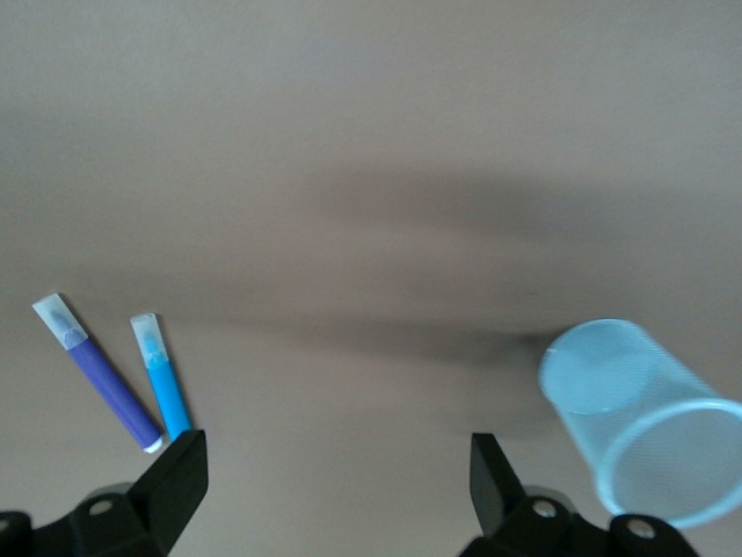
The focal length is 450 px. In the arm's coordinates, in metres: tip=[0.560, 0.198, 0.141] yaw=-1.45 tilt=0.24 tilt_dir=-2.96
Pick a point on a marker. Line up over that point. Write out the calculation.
Marker: at (52, 310)
Where the gripper would land: (351, 293)
Offset right in the picture ≈ -0.197 m
Offset up in the picture ≈ -0.004 m
Picture right, in the arm's axes = (cos(yaw), sin(yaw)) = (cos(-1.45), sin(-1.45)) = (0.121, -0.993)
Picture up, in the arm's axes = (-sin(yaw), cos(yaw)) = (0.993, 0.121)
Move = offset right · picture right + offset up · picture up = -0.197 · (0.121, -0.993) + (-0.004) · (0.993, 0.121) = (-0.028, 0.195) m
Goal = tip + move = (0.560, 0.198) + (-0.028, 0.195) = (0.532, 0.393) m
Length of the move = √((-0.028)² + 0.195²) = 0.197 m
Lined up already (within 0.02 m)? 0.197 ≥ 0.02, so no
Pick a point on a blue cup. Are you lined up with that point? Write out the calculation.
Blue cup: at (689, 457)
Where the gripper would land: (351, 293)
Offset right in the picture ≈ 0.208 m
Offset up in the picture ≈ -0.089 m
Picture right, in the arm's axes = (cos(yaw), sin(yaw)) = (cos(-1.45), sin(-1.45)) = (0.121, -0.993)
Picture up, in the arm's axes = (-sin(yaw), cos(yaw)) = (0.993, 0.121)
Move = offset right · picture right + offset up · picture up = 0.208 · (0.121, -0.993) + (-0.089) · (0.993, 0.121) = (-0.063, -0.217) m
Goal = tip + move = (0.560, 0.198) + (-0.063, -0.217) = (0.497, -0.019) m
Length of the move = √((-0.063)² + (-0.217)²) = 0.226 m
Lined up (within 0.02 m)? 0.226 ≥ 0.02, so no
